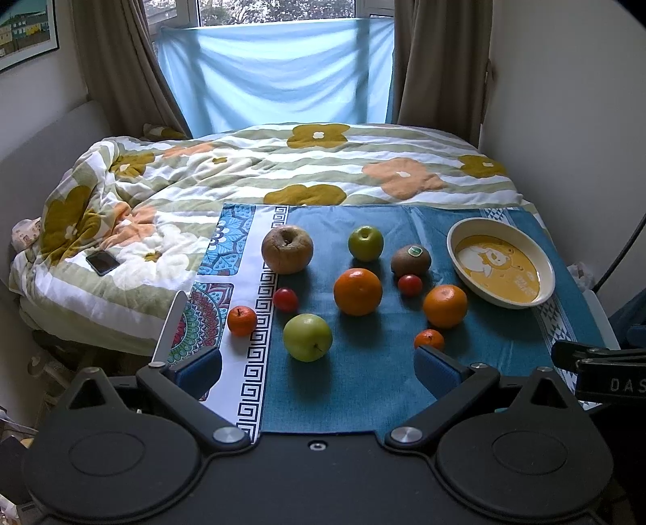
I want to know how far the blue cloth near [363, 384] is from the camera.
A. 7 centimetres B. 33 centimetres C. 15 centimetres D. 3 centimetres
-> B
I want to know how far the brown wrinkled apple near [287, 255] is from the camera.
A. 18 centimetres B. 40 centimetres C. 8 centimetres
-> B
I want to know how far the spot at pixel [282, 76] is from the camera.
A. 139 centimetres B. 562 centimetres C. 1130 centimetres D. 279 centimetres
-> A
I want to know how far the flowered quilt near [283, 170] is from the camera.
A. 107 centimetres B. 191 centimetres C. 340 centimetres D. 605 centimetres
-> A
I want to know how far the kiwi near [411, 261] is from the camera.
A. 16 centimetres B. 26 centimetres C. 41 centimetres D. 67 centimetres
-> C
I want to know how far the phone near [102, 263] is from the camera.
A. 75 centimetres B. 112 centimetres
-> A
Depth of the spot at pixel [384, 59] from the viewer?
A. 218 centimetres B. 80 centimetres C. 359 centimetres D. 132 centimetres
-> D
